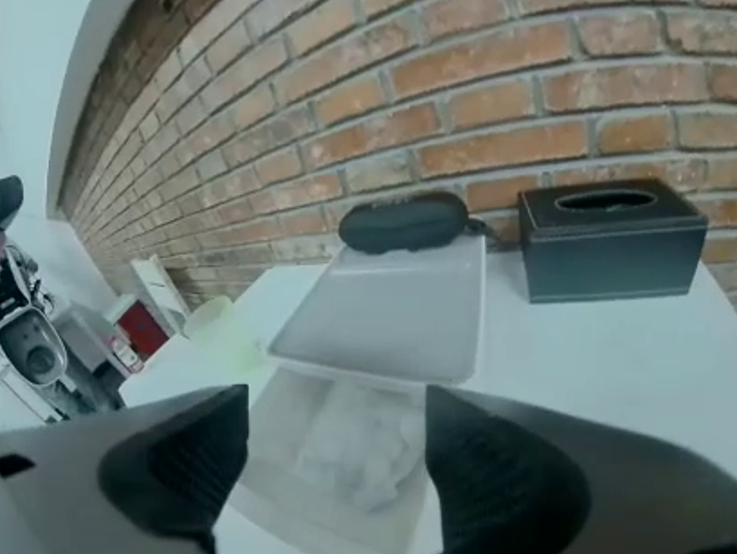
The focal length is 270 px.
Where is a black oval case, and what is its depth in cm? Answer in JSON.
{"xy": [404, 219], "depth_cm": 29.7}
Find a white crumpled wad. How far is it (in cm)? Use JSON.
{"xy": [359, 453], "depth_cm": 19.1}
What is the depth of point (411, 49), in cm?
28.9
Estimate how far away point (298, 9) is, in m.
0.310
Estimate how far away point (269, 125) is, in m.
0.444
